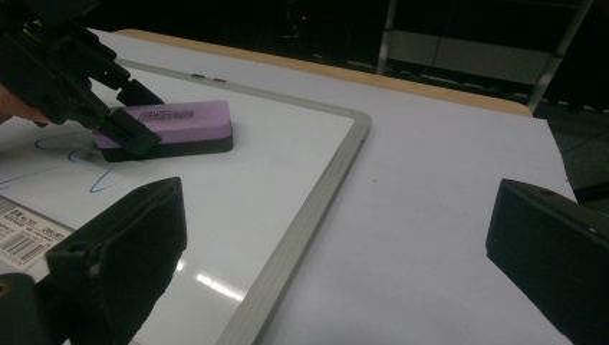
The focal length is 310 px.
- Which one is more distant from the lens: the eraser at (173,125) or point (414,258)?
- The eraser at (173,125).
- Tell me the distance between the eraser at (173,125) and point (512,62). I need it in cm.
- 172.2 centimetres.
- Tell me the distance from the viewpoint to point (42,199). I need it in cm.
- 23.1 centimetres.
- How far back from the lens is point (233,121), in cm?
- 32.8 centimetres.
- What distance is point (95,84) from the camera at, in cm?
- 38.7 centimetres.
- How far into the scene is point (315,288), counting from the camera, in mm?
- 188 millimetres.
